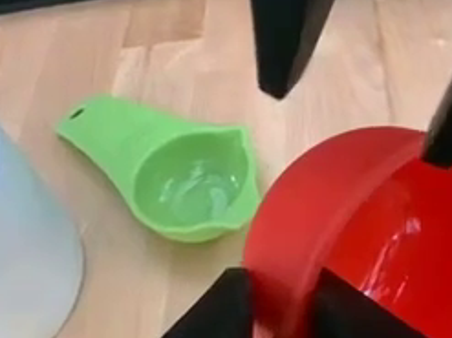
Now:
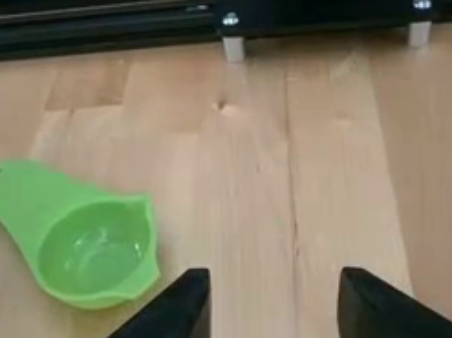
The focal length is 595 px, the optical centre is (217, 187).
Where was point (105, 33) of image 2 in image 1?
out of view
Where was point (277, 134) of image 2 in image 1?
[370, 57]
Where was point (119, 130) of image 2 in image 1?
[201, 63]
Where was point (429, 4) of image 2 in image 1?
out of view
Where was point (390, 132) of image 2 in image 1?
out of view
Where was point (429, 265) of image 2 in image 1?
out of view
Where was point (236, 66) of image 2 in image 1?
out of view
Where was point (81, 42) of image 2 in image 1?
out of view
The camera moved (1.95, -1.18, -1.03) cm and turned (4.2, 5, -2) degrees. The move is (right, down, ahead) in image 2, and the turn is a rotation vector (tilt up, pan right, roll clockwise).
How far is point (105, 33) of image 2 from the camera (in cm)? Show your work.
Same point in image 1: out of view, so can't triangulate
Depth by eye ≈ 36.6 cm
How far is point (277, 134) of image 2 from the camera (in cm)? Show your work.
Same point in image 1: (370, 57)
Lens distortion: small
With the camera's turn undone = (370, 57) rotated by (-4.2, -5, 2) degrees = (318, 108)
Disparity in x = 318 − 277 = 41 px
Pixels from centre = 318 − 217 = 101 px
Depth = (focal length × move right − pixels from centre × move ahead) / disparity = (595 × 1.95 − 101 × (-1.03)) / 41 = (1160.25 − (-104.03)) / 41 = 1264.28 / 41 = 30.8 cm
